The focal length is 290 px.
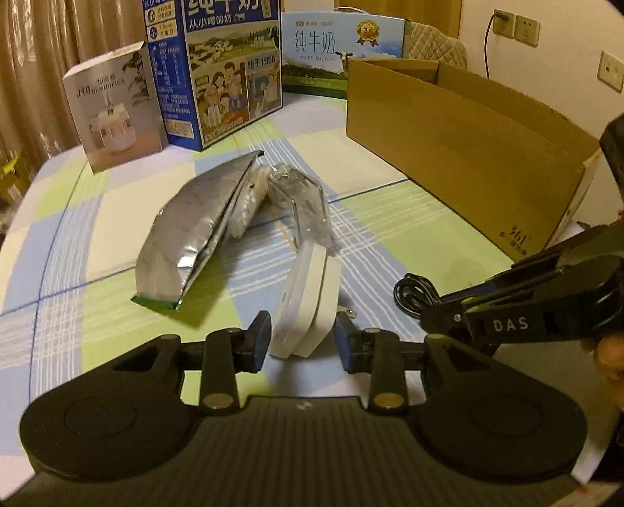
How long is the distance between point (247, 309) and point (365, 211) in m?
0.17

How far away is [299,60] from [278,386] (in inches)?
25.08

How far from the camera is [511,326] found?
106mm

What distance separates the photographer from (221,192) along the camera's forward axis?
24.9 centimetres

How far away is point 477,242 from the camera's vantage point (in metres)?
0.27

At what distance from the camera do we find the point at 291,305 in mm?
145

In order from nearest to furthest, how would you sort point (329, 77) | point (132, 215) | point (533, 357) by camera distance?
point (533, 357) < point (132, 215) < point (329, 77)

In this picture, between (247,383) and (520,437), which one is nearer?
(520,437)

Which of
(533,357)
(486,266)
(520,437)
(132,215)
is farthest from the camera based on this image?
(132,215)

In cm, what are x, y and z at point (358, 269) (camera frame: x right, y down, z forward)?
(4.8, 1.9, 25.3)

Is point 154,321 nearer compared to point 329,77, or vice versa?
point 154,321

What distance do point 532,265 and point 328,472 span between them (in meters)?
0.19

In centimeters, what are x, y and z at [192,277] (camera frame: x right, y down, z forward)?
(-8.2, 2.2, 20.3)

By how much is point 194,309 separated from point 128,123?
34.1 cm

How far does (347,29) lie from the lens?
468mm

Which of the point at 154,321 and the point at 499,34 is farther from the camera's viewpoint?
the point at 499,34

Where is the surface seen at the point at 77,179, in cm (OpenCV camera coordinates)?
(-39.6, -12.0, 38.6)

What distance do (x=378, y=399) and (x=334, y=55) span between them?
643 mm

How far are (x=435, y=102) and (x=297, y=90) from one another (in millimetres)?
439

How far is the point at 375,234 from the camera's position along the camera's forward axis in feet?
0.93

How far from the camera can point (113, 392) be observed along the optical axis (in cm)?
5.4

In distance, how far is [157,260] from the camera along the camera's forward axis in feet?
0.72

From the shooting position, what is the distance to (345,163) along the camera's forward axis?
0.38 metres
